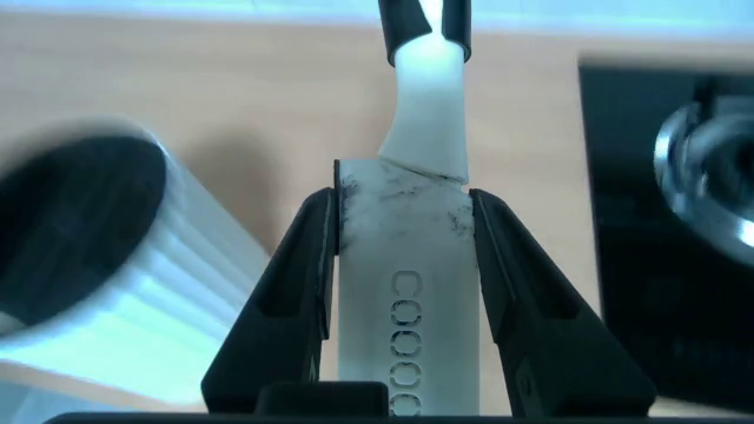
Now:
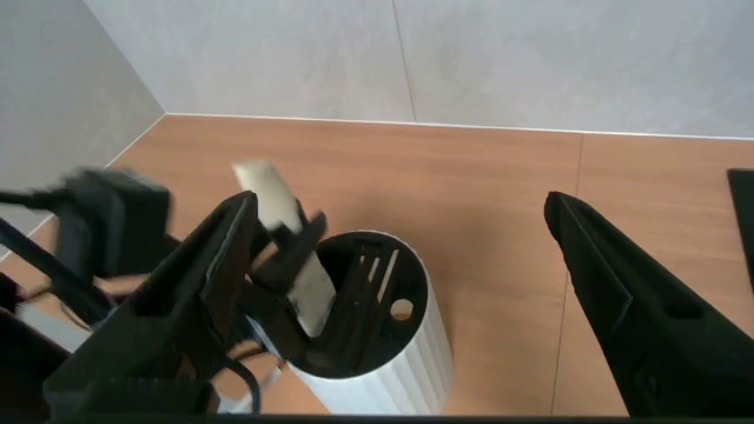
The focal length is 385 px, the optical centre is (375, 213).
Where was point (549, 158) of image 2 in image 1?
hidden
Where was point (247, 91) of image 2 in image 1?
out of view
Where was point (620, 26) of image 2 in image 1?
out of view
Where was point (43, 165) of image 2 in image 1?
out of view
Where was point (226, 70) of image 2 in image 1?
out of view
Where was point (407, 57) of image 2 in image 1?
out of view
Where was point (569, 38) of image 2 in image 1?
out of view
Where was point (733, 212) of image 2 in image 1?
[576, 111]
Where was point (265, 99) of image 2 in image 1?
out of view
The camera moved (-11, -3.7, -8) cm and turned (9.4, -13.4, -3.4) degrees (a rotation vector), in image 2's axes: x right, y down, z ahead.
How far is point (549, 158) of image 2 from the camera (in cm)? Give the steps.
Same point in image 1: hidden, so can't triangulate
Depth by eye: about 66.6 cm
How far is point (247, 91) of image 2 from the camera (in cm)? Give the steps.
Same point in image 1: out of view, so can't triangulate
Depth by eye: about 90.4 cm
